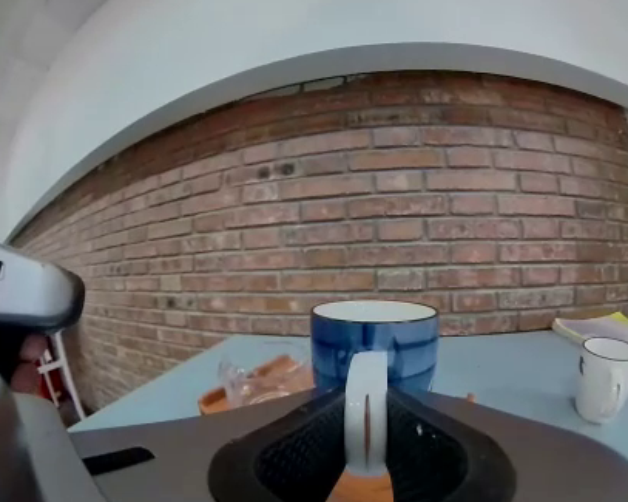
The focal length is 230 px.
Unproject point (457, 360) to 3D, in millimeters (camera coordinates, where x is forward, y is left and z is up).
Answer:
(358, -267, -209)

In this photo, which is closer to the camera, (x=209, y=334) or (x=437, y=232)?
(x=437, y=232)

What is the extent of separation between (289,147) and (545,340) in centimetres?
79.1

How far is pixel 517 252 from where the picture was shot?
1.373ft

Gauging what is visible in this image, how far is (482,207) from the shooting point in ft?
1.479

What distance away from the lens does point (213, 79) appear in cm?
53.4

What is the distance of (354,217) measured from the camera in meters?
0.551

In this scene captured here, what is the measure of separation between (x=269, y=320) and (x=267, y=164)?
417 millimetres

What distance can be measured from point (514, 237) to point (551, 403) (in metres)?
0.386

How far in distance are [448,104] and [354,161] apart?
28.3 cm

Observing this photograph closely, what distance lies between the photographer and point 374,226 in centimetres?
53.5

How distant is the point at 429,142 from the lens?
493 millimetres

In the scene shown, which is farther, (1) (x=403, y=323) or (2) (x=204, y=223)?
(2) (x=204, y=223)

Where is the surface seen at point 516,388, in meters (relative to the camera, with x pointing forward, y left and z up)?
(0.229, -0.294, -0.205)

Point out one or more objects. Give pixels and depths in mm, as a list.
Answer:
- blue mug [374,339]: 104 mm

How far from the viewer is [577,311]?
0.349 metres

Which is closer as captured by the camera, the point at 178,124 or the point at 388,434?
the point at 388,434

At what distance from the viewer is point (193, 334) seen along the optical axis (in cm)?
71.6
